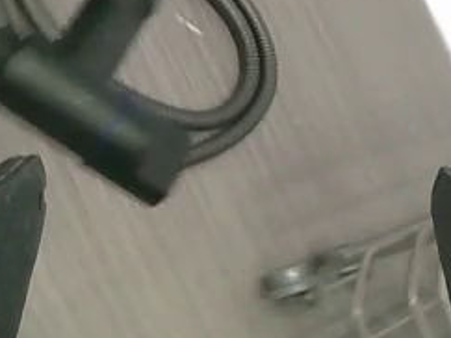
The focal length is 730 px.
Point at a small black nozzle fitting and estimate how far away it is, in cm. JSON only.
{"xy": [78, 108], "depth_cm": 19.3}
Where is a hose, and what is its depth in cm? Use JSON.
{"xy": [227, 123], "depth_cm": 49.5}
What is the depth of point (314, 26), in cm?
61.1
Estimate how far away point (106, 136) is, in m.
0.20
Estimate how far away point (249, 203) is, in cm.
49.2
